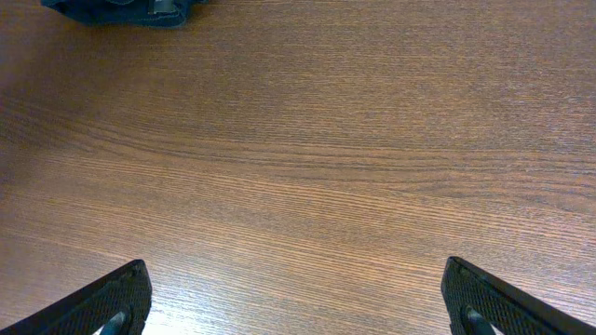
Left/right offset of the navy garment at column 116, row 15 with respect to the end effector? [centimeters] That's 20.2 centimeters to the left.
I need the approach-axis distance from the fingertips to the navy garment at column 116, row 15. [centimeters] It's 30.1 centimeters.
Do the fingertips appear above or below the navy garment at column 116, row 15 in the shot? In the shot, the fingertips are below the navy garment at column 116, row 15.
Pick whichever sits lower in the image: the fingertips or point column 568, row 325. Point column 568, row 325 is lower in the image.
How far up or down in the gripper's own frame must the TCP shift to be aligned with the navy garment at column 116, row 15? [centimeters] Move 7.9 centimeters up.
